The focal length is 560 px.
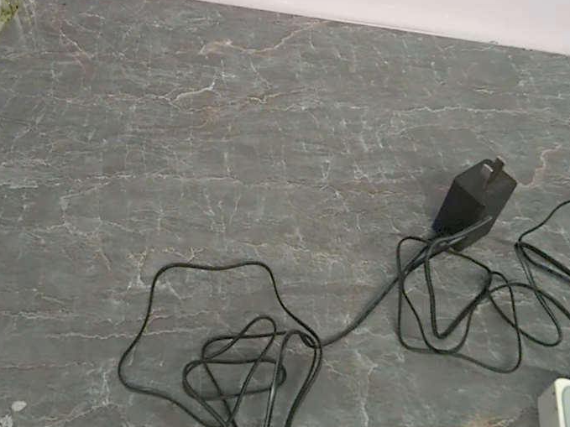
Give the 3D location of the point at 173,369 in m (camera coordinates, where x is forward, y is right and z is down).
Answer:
(0.335, -0.067, 0.085)

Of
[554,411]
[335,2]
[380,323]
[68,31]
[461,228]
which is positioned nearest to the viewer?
[554,411]

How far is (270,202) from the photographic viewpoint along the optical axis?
1.376ft

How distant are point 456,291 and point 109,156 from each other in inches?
10.39

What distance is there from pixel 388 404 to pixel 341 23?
35.7 centimetres

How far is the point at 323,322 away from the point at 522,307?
0.13 m

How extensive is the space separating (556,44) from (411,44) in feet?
0.47

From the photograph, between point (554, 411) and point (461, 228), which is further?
point (461, 228)

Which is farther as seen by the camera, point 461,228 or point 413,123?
point 413,123

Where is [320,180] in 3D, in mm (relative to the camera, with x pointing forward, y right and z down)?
(438, 24, -25)

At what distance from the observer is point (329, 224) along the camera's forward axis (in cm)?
41.4

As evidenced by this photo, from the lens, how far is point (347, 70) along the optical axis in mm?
519

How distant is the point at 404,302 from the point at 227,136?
179 mm

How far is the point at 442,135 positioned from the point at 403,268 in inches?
5.31

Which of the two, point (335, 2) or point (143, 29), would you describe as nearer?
point (143, 29)

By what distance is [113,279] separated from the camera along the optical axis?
364 mm

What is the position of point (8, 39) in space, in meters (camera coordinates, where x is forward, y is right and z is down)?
(0.497, -0.260, -0.154)

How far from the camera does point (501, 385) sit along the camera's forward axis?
36.0 centimetres

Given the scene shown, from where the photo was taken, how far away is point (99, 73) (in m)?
0.48

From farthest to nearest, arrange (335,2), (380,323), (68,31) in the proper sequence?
1. (335,2)
2. (68,31)
3. (380,323)

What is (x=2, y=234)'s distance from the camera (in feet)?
1.22

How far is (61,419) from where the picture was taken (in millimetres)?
309

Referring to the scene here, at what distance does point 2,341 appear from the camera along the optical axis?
1.079 feet
